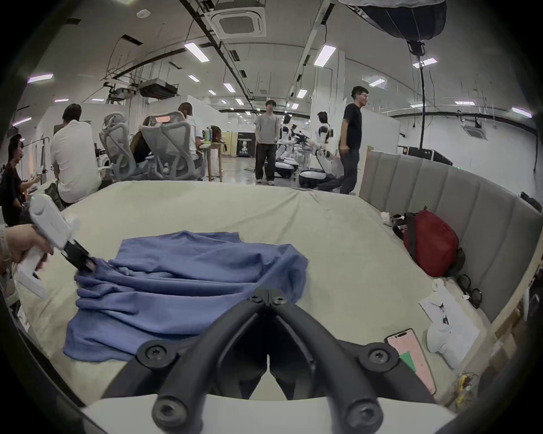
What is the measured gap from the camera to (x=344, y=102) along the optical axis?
8.960 feet

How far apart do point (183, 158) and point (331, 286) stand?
1.537 metres

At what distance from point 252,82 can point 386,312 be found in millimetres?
8688

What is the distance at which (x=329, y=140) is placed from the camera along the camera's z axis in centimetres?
270.0

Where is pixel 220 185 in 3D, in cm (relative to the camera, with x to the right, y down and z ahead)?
(-31.4, -19.6, 94.1)

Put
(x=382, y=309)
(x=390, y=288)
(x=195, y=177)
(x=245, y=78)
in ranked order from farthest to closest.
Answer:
(x=245, y=78) → (x=195, y=177) → (x=390, y=288) → (x=382, y=309)

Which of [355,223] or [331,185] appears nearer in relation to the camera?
[355,223]

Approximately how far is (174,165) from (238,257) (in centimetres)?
137.5

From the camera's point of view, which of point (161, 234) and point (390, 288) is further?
point (161, 234)

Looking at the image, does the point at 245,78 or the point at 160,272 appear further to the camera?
the point at 245,78

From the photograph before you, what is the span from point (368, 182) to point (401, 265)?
70.3cm

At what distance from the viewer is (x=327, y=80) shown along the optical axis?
13.649ft

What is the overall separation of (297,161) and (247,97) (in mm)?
4981

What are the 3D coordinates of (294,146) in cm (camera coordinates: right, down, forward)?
(56.4, -172.9, 368.3)

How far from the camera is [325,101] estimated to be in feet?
14.891

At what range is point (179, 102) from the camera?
188.16 inches

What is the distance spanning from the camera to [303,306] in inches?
10.31

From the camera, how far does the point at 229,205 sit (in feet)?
2.170

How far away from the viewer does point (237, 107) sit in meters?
6.424

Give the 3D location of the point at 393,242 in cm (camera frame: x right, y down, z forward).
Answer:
(45.8, 9.6, 48.9)

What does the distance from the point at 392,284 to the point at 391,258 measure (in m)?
0.130

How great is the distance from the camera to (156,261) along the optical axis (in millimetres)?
293

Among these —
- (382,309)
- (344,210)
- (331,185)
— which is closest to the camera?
(382,309)
